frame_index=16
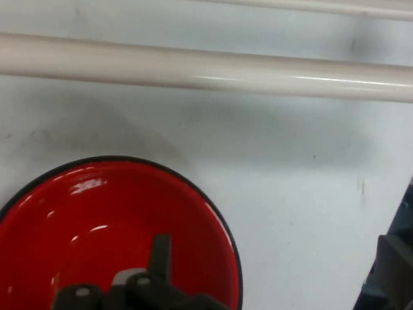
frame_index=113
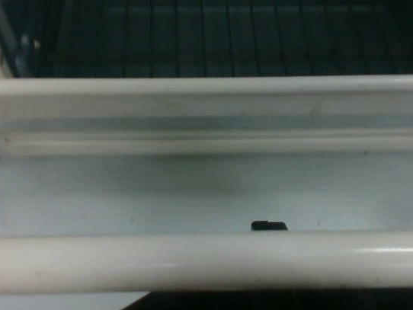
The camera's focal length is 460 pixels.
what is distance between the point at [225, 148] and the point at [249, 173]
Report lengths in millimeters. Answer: 29 mm
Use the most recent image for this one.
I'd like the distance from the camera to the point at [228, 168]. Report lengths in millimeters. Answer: 388 mm
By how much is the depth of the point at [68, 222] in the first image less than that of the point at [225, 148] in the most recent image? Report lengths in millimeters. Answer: 80 mm
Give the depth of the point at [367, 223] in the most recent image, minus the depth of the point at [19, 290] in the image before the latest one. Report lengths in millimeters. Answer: 87 mm
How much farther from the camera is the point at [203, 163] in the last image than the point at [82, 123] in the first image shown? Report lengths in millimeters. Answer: 53 mm
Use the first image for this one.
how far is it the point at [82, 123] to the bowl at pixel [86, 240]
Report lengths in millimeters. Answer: 85 mm
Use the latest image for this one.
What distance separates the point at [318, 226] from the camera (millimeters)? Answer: 366 mm
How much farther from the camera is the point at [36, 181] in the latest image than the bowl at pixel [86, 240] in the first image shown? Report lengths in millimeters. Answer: 58 mm
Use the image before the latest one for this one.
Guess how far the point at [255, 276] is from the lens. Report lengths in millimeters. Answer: 347 mm
